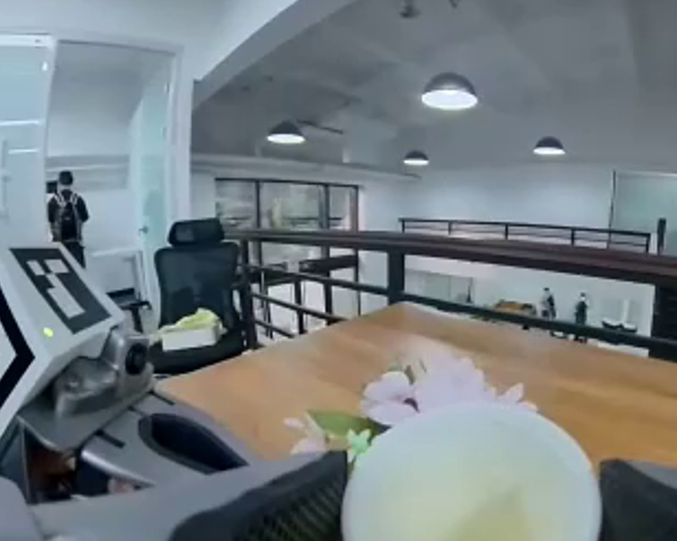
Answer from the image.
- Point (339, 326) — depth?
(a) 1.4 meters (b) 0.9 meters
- (b) 0.9 meters
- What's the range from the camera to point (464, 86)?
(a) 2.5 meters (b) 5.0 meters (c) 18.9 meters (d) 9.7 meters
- (a) 2.5 meters
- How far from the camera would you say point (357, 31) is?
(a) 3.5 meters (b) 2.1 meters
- (a) 3.5 meters
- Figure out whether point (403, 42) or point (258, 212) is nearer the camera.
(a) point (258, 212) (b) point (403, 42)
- (b) point (403, 42)
